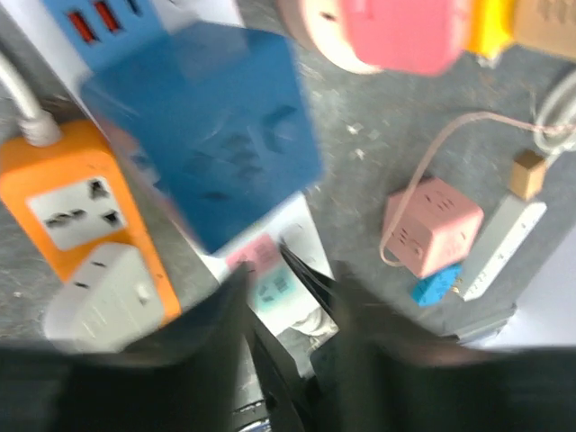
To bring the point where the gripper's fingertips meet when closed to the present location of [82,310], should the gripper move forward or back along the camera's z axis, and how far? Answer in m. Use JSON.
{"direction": "forward", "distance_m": 0.019}

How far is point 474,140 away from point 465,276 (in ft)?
0.748

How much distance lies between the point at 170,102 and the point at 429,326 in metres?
0.612

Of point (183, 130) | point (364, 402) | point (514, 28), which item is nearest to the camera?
point (364, 402)

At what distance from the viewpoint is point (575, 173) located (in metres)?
0.542

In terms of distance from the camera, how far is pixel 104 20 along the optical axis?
143 mm

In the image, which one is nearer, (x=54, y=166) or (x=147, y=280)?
(x=54, y=166)

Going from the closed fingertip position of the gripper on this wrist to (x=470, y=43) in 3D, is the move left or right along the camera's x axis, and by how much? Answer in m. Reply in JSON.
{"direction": "right", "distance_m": 0.080}

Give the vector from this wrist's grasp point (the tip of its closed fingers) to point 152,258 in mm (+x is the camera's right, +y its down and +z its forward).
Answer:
(-78, 5, 73)

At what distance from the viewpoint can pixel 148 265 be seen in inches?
8.74

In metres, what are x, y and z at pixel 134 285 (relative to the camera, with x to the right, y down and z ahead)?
(-0.078, 0.036, 0.200)

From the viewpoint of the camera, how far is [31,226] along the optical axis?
17.9 centimetres

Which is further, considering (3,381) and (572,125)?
(572,125)

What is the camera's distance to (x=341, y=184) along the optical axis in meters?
0.312

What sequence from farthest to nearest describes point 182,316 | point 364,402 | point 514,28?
1. point 514,28
2. point 182,316
3. point 364,402

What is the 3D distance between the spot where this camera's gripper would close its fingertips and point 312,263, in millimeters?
155

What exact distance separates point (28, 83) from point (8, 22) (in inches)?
0.96

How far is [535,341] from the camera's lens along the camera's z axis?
0.779 metres

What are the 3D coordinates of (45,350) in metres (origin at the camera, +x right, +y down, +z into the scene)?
(-0.021, 0.012, 0.034)

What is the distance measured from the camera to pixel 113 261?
186 millimetres

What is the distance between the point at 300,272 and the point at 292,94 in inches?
5.74

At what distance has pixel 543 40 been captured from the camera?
157 mm

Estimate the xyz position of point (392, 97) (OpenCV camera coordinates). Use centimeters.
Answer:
(7.7, -8.7, 28.3)

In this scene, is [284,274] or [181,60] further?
[284,274]

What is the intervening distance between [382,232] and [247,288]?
0.289 m

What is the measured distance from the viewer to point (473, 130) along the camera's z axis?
35.8 cm

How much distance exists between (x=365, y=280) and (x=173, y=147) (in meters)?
0.345
